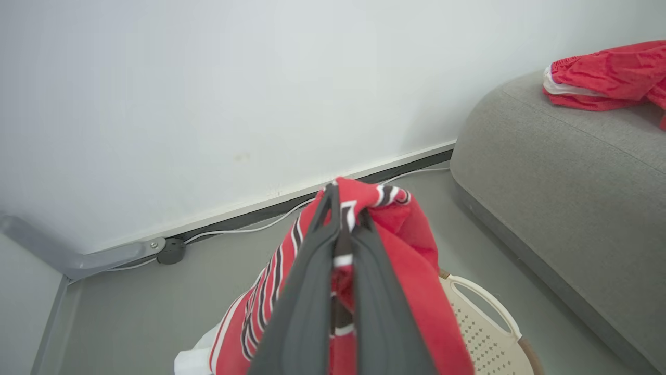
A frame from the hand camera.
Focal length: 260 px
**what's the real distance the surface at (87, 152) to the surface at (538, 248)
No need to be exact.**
around 74 centimeters

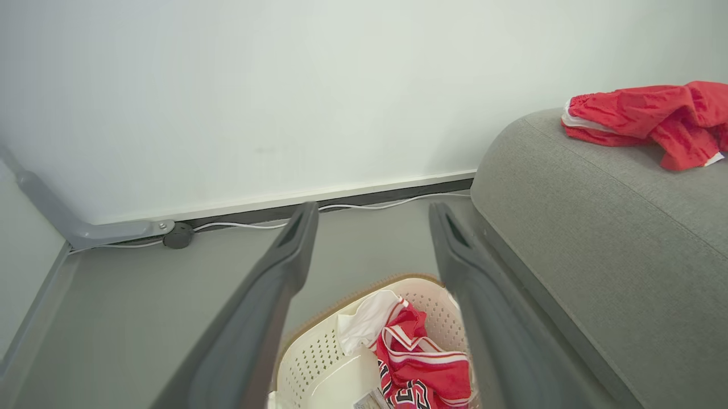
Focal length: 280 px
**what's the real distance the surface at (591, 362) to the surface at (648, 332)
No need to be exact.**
around 13 centimeters

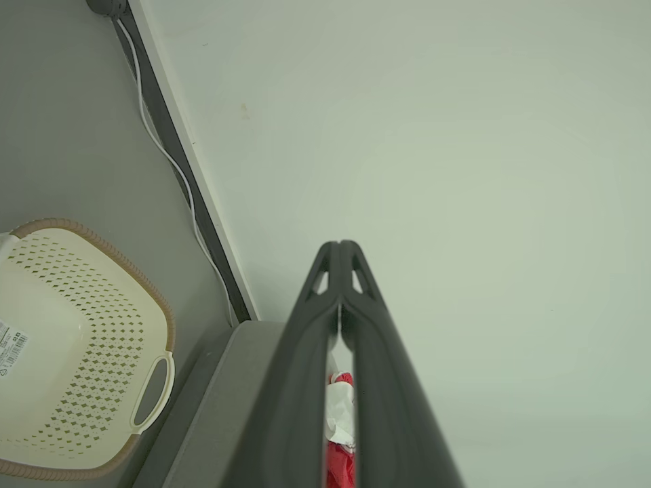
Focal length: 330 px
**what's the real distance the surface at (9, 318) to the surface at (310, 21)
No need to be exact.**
around 56 centimeters

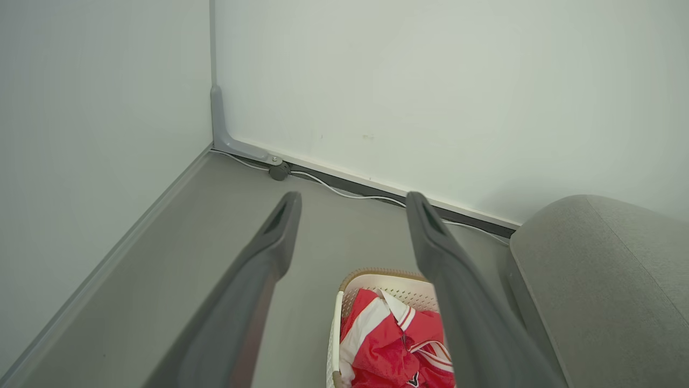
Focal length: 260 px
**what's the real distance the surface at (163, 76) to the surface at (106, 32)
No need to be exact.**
around 13 centimeters

